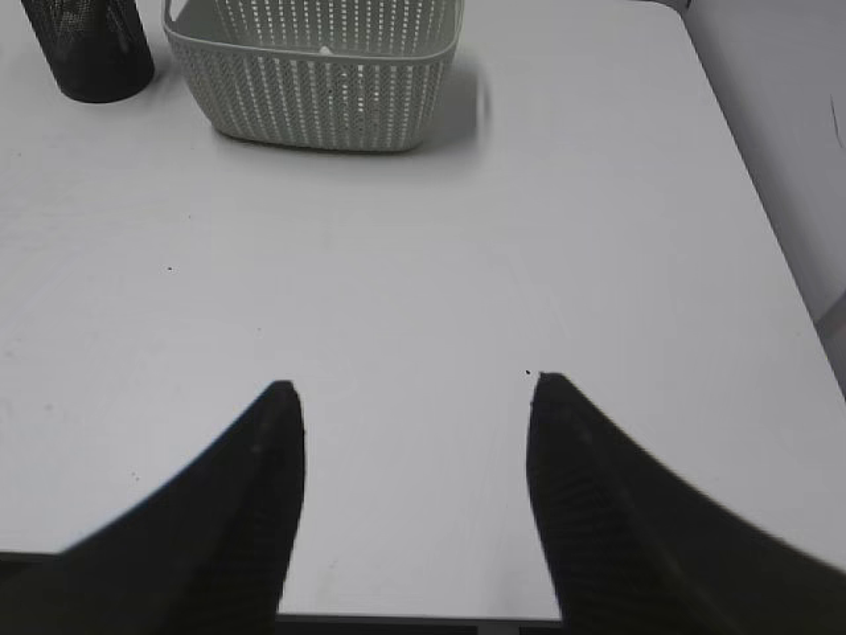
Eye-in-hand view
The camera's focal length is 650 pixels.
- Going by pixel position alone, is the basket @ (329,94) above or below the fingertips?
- The basket @ (329,94) appears above the fingertips in the photo.
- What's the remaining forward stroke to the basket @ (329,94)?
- 35.5 cm ahead.
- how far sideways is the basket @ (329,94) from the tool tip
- Should be 5.4 cm left.
